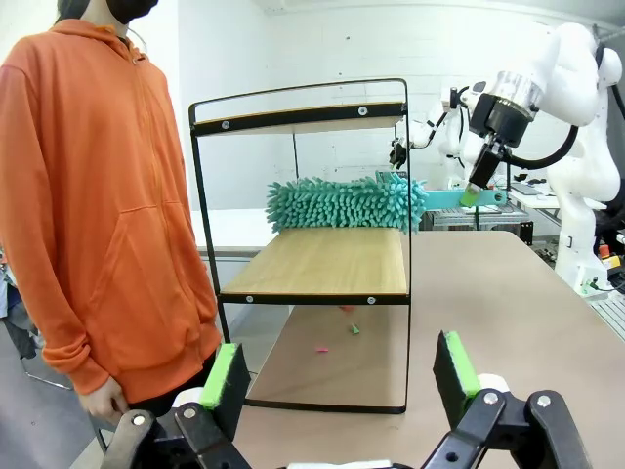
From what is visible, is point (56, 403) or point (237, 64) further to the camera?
point (237, 64)

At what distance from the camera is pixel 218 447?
0.08 metres

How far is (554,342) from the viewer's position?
46.4cm

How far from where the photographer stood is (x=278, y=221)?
599 mm

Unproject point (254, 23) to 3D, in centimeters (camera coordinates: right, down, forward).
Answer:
(-59.5, -207.4, 270.1)

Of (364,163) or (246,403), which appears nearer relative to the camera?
(246,403)

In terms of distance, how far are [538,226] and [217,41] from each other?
11.553 feet

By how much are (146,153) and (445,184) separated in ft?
8.68

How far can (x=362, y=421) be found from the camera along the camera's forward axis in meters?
0.38

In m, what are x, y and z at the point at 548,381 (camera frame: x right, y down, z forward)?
(0.309, 0.174, 0.385)

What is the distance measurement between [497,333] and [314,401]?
0.32 metres

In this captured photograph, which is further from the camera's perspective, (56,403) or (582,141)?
(56,403)

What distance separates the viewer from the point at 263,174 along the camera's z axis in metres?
3.12

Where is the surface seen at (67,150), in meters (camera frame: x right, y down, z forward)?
(-0.353, -0.142, 0.391)

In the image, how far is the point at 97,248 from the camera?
0.46 m

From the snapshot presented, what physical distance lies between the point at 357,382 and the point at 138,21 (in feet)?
7.01

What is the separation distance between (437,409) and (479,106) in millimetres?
432

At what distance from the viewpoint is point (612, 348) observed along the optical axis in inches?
16.06

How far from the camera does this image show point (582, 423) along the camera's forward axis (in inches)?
11.75

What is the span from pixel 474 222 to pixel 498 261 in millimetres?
1141

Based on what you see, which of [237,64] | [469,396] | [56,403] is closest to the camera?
[469,396]

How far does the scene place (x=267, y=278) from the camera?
0.40 metres

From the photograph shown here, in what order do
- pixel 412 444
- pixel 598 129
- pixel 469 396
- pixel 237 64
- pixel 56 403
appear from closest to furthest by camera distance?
1. pixel 469 396
2. pixel 412 444
3. pixel 598 129
4. pixel 56 403
5. pixel 237 64
